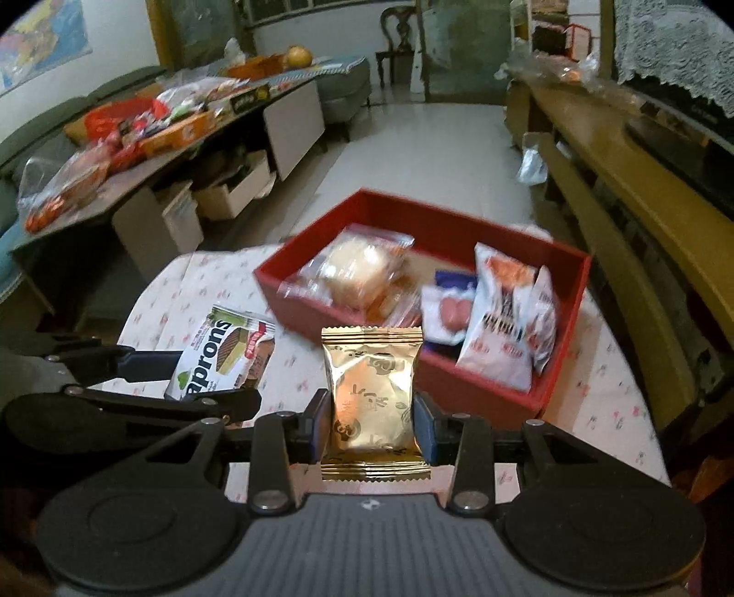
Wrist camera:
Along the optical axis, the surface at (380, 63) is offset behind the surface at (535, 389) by 92.1 inches.
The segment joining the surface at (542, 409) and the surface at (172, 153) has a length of 31.4 inches.
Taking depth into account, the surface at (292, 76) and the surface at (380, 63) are 76.9 inches apart.
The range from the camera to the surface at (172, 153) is 23.4 inches.
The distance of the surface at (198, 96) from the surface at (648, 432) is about 54.4 inches.
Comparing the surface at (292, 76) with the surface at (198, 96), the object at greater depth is the surface at (292, 76).
